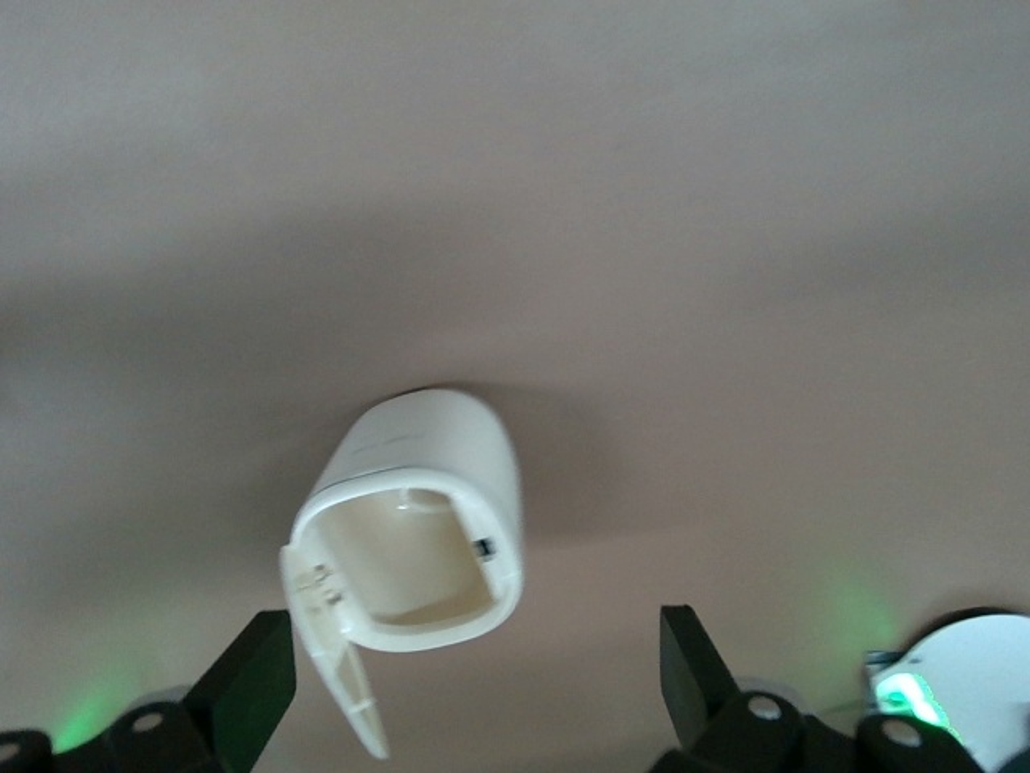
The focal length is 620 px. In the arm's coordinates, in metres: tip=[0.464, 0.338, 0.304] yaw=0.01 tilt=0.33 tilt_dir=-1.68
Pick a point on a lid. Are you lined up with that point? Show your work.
Lid: pixel (335, 646)
Going straight down, the gripper lands at: (525, 269)
Gap right in the image ≈ -0.125 m
Gap up in the image ≈ -0.216 m
Image right, in the arm's axes = (cos(yaw), sin(yaw)) = (cos(0.01), sin(0.01)) = (1.000, 0.010)
Image up, in the arm's axes = (-sin(yaw), cos(yaw)) = (-0.010, 1.000)
Move = gap right × image right + gap up × image up = -0.125 × (1.000, 0.010) + (-0.216) × (-0.010, 1.000) = (-0.123, -0.217) m
Goal = tip + move = (0.464, 0.338) + (-0.123, -0.217) = (0.341, 0.121) m
Length of the move = √((-0.123)² + (-0.217)²) = 0.249 m
Lined up (within 0.02 m)? 0.249 ≥ 0.02, so no
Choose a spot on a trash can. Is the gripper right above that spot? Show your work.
Trash can: pixel (422, 516)
Going straight down, the gripper lands at: (525, 269)
Gap right in the image ≈ -0.073 m
Gap up in the image ≈ -0.155 m
Image right, in the arm's axes = (cos(yaw), sin(yaw)) = (cos(0.01), sin(0.01)) = (1.000, 0.010)
Image up, in the arm's axes = (-sin(yaw), cos(yaw)) = (-0.010, 1.000)
Move = gap right × image right + gap up × image up = -0.073 × (1.000, 0.010) + (-0.155) × (-0.010, 1.000) = (-0.071, -0.156) m
Goal = tip + move = (0.464, 0.338) + (-0.071, -0.156) = (0.393, 0.182) m
Length of the move = √((-0.071)² + (-0.156)²) = 0.171 m
Lined up (within 0.02 m)? 0.171 ≥ 0.02, so no
